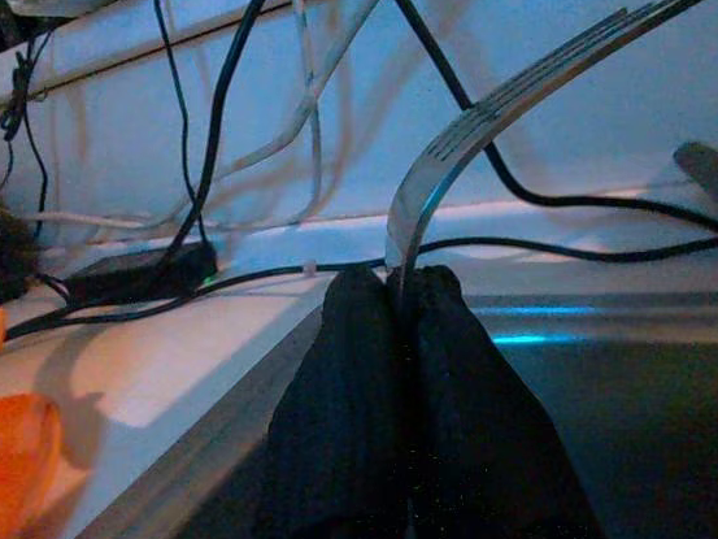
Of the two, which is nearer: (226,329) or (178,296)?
(226,329)

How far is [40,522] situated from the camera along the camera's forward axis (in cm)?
22.0

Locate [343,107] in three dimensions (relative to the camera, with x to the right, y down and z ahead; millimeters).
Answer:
(-11, -116, 362)

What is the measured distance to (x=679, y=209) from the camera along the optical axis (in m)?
0.28

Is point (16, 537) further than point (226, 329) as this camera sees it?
No

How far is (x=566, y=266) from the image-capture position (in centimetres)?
30.8

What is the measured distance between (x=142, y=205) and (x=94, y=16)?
0.17m

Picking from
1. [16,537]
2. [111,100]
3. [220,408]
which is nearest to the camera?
[16,537]

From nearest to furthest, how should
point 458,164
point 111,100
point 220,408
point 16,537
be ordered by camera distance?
1. point 458,164
2. point 16,537
3. point 220,408
4. point 111,100

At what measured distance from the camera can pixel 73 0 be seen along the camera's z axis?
1.212ft

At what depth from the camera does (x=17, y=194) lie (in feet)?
1.90

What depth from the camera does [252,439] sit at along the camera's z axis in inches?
9.50

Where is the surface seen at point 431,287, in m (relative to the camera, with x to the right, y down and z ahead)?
(0.013, 0.003, 0.089)

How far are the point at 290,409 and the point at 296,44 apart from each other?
346 millimetres

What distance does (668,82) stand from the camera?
270 millimetres

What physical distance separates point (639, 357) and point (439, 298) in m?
0.20

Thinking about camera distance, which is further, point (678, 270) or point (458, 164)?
point (678, 270)

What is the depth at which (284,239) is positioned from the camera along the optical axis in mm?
422

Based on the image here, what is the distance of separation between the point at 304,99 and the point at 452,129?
208 mm

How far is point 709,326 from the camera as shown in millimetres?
241

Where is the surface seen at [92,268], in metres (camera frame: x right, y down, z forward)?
(-0.248, -0.001, 0.476)

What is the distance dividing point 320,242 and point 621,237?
213 mm

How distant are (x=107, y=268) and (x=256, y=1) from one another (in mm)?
289
